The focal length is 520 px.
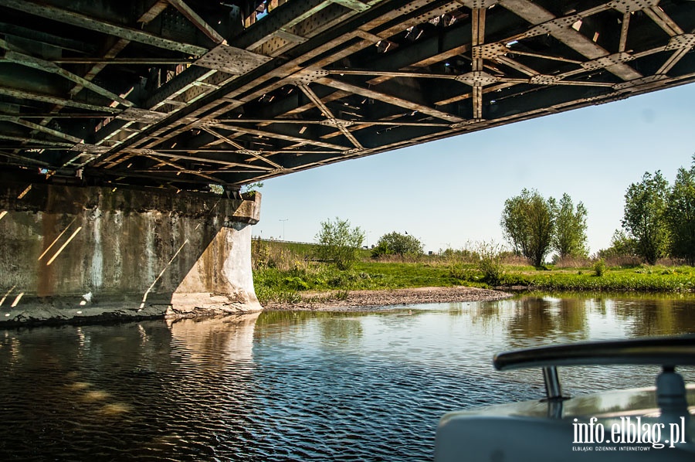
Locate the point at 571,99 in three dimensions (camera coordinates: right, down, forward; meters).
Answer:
(3.90, -2.30, 9.12)

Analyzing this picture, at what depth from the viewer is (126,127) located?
1108 centimetres

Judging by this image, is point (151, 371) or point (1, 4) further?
point (151, 371)

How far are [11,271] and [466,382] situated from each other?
1290cm

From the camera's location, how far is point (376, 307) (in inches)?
830

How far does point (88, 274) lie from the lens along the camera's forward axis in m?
15.6

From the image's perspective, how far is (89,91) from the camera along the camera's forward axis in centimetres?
992

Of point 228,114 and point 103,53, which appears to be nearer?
point 103,53

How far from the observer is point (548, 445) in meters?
1.61

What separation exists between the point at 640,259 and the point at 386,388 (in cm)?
5573

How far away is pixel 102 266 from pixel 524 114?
12856mm

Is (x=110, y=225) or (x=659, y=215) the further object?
(x=659, y=215)

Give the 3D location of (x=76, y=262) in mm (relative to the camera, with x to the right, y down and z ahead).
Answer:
(-8022, 927, 15477)

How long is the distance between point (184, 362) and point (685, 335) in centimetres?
911

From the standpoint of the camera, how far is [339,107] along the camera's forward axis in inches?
435

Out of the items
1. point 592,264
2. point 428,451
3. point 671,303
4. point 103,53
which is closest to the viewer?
point 428,451

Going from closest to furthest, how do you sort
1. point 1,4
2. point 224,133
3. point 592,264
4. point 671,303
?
point 1,4, point 224,133, point 671,303, point 592,264

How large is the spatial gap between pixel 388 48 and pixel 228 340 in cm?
741

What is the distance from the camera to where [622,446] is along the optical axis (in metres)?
1.55

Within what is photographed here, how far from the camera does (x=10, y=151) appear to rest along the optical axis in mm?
13594

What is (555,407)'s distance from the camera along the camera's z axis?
193 cm

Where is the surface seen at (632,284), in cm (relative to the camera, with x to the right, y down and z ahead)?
(1921, 362, 3525)

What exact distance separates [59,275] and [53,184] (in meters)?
2.67
